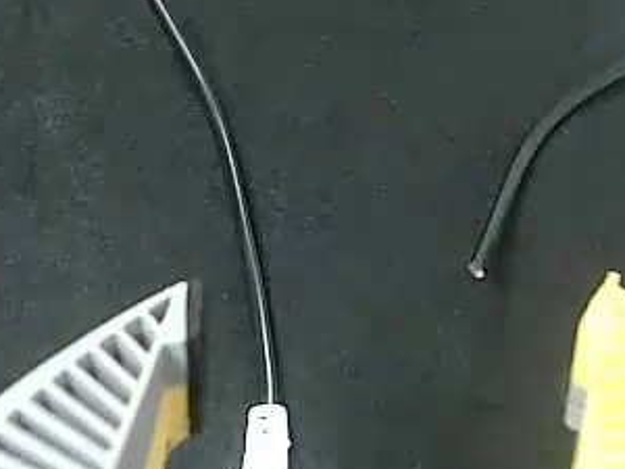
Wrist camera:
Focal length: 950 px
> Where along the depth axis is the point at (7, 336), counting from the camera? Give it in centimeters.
Around 23.1 cm.
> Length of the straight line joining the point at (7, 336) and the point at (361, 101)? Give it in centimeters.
Around 11.6 cm.
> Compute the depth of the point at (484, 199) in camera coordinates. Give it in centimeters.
Around 26.4 cm.
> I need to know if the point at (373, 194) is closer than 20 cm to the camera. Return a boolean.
False
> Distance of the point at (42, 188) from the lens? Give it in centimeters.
Around 24.8 cm.
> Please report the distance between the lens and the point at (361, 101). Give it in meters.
Around 0.272 m.
